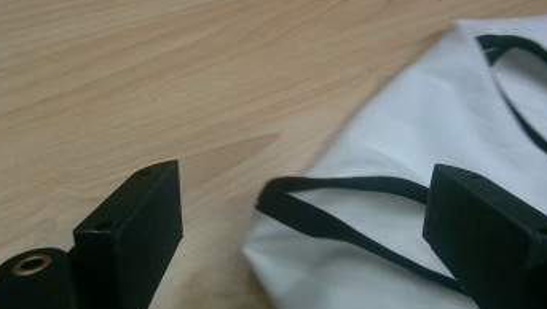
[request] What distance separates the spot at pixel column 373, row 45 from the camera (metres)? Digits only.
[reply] 0.209
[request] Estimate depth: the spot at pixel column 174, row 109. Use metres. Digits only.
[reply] 0.164
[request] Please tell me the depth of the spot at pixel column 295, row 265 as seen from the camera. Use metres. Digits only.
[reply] 0.123
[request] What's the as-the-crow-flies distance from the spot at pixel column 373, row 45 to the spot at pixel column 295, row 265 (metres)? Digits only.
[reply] 0.146
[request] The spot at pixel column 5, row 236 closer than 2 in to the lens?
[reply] no
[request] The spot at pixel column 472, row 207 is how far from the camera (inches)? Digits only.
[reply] 3.1
